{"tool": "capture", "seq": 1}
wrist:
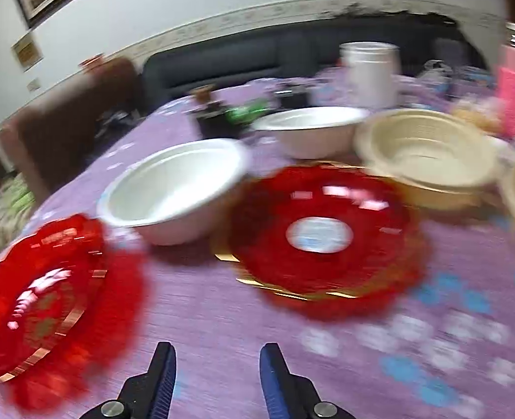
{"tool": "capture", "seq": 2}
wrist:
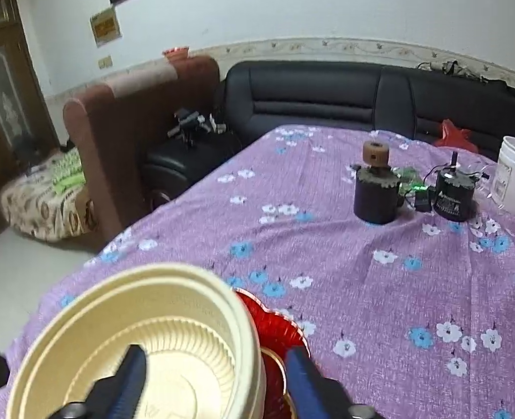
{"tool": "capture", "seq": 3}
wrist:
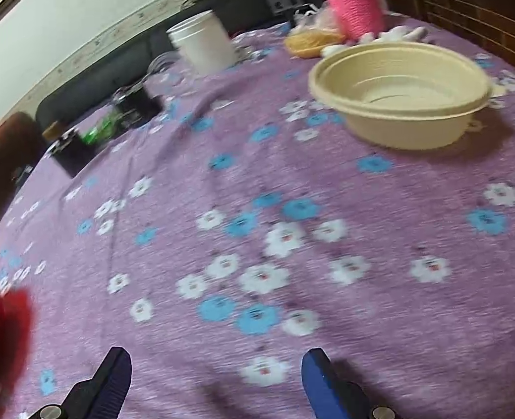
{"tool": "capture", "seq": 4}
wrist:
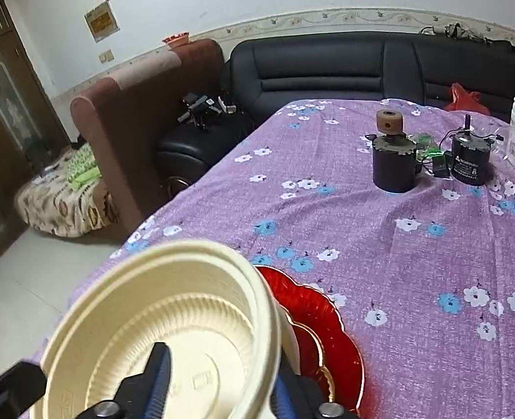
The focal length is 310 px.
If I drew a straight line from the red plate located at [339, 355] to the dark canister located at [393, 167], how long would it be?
Around 251 mm.
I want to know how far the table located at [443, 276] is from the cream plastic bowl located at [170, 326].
Around 239 mm.
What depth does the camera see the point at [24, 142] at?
Around 2325 mm.
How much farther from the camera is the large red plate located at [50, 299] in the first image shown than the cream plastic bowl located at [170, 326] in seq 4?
74 mm.
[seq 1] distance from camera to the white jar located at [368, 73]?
Around 432 mm.
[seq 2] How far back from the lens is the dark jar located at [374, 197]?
Around 350 mm.
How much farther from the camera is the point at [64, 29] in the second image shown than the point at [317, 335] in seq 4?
1819 mm.
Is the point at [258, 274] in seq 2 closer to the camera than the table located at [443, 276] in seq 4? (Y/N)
N.
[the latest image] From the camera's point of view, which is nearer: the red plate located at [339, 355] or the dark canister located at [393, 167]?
The red plate.
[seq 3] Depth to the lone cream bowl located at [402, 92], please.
Around 255 mm.
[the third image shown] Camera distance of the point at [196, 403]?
Around 126 mm.
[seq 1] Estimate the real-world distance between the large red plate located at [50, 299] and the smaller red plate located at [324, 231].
Around 279 mm.
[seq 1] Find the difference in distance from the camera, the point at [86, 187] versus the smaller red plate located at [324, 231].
Around 173 mm.
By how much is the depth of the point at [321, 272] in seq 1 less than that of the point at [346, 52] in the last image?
1043 mm.
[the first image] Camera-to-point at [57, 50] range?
Around 1706 mm.
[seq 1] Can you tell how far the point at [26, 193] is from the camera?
Around 1575 mm.
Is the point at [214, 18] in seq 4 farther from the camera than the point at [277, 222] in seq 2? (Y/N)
Y.
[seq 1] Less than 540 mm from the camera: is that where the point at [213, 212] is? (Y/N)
Y.
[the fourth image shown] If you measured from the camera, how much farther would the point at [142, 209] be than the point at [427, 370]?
Around 1202 mm.
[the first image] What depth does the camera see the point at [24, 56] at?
Around 1735 mm.
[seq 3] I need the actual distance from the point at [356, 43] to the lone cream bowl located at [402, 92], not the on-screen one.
Around 184 mm.
